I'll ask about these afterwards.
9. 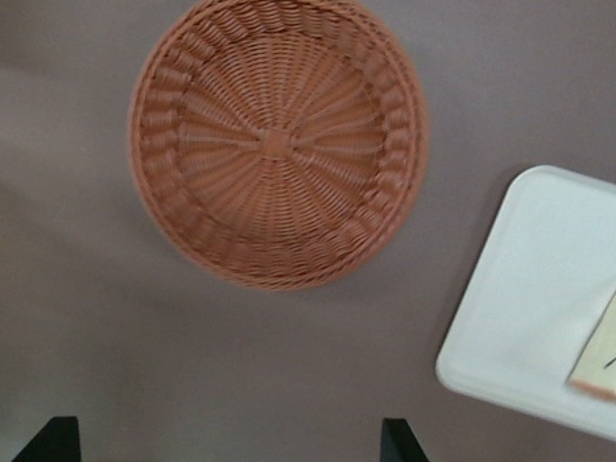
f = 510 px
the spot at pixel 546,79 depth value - 53.0 cm
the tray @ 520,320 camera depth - 58.0 cm
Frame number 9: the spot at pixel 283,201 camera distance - 55.5 cm
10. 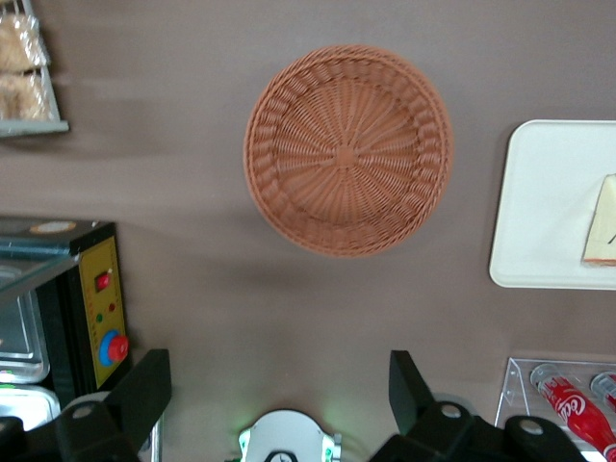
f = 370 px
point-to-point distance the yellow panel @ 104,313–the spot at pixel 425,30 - 65.1 cm
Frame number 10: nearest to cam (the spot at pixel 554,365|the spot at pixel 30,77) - the spot at pixel 30,77
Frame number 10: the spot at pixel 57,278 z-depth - 51.0 cm
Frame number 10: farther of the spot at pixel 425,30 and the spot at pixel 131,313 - the spot at pixel 131,313
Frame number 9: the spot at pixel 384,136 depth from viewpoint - 53.4 cm
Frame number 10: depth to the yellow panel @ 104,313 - 60.0 cm
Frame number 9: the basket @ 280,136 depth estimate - 54.0 cm
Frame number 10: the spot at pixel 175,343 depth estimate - 69.2 cm
